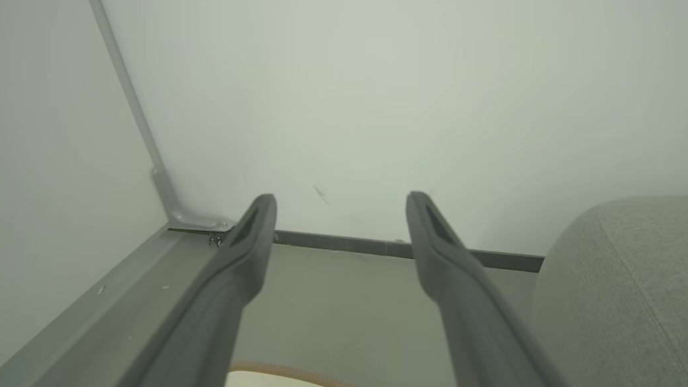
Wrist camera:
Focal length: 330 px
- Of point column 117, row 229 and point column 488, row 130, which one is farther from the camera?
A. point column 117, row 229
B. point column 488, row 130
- A
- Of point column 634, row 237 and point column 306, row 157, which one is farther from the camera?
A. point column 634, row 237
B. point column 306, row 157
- B
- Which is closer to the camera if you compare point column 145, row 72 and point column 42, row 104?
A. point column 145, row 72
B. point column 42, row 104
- B
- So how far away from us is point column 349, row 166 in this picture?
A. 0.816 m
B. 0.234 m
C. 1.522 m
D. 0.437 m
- A
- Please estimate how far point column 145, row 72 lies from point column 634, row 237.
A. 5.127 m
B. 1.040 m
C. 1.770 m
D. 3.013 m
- B
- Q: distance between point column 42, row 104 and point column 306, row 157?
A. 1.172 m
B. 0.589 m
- B
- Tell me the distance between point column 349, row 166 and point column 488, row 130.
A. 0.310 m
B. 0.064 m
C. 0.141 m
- A
